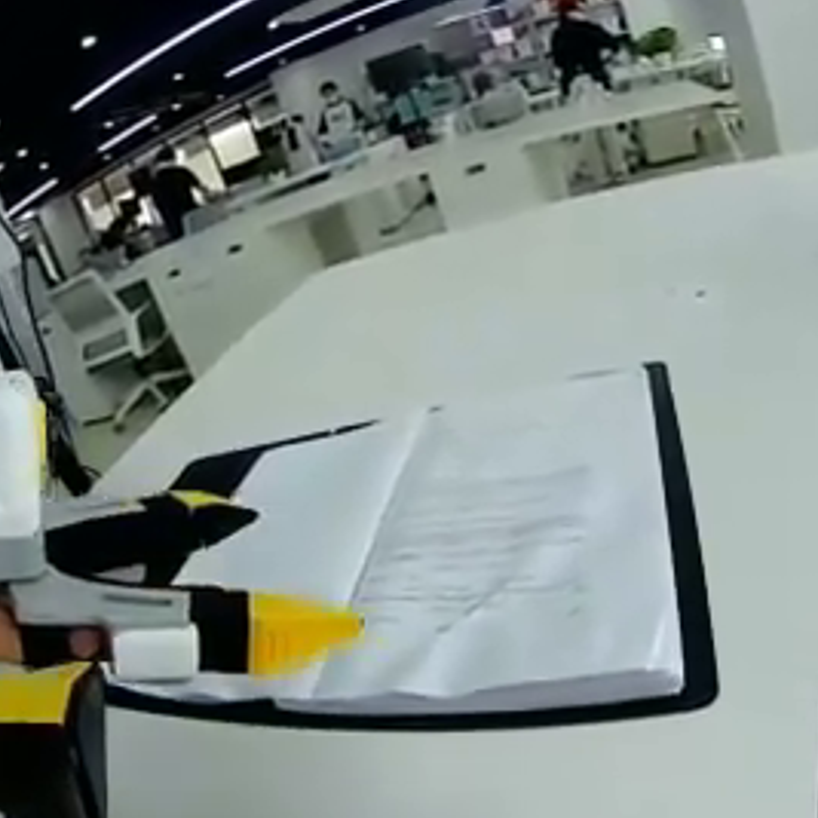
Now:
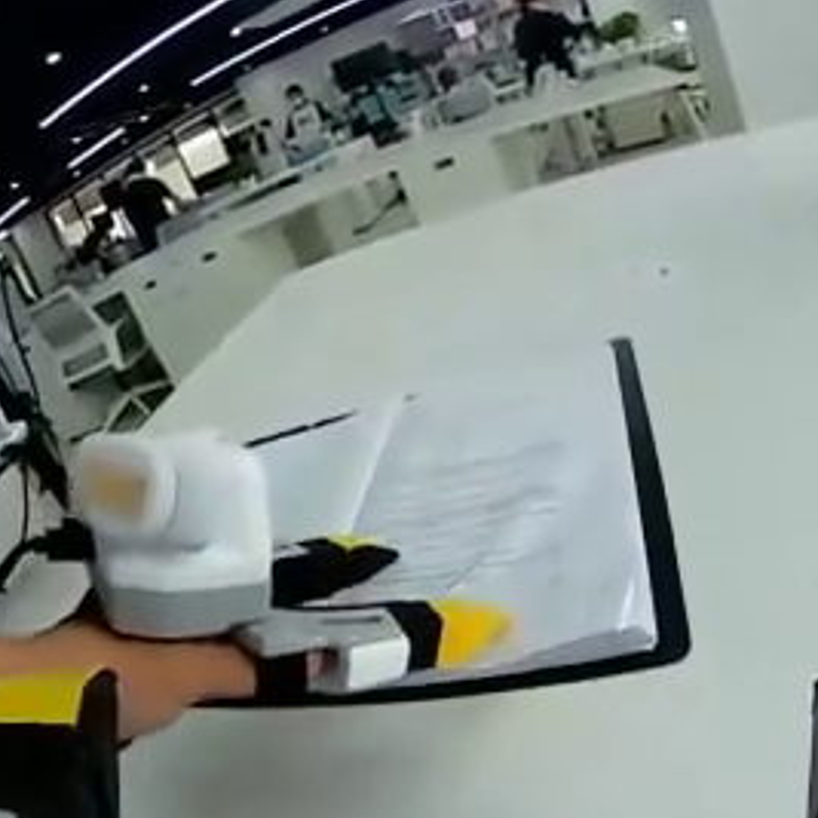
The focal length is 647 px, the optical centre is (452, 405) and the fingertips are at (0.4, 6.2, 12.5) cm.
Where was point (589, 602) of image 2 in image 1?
[614, 637]
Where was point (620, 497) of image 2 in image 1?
[650, 530]
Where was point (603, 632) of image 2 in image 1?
[628, 671]
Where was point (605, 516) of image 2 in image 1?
[633, 548]
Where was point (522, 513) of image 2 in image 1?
[547, 539]
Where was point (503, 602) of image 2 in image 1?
[524, 630]
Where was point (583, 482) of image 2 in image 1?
[612, 511]
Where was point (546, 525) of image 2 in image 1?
[572, 554]
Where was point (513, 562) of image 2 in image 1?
[535, 589]
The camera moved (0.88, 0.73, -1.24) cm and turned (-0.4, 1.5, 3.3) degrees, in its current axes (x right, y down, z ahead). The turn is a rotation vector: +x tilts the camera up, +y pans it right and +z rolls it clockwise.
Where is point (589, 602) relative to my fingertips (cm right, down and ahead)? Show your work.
Same point in image 1: (614, 637)
Lens distortion: too large to triangulate
Depth by eye ≈ 29.2 cm
Right of the camera ≈ 6.5 cm
Down from the camera ≈ 9.3 cm
Offset = (right, down, depth) − fingertips = (6.5, 9.3, 29.2) − (0.4, 6.2, 12.5) = (6.1, 3.1, 16.7) cm
Between the fingers? no
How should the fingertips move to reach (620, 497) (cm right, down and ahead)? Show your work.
Same point in image 1: (650, 530)
Lens distortion: too large to triangulate
Depth by eye ≈ 35.2 cm
Right of the camera ≈ 9.4 cm
Down from the camera ≈ 5.2 cm
Offset = (right, down, depth) − fingertips = (9.4, 5.2, 35.2) − (0.4, 6.2, 12.5) = (9.0, -1.0, 22.7) cm
Between the fingers? no
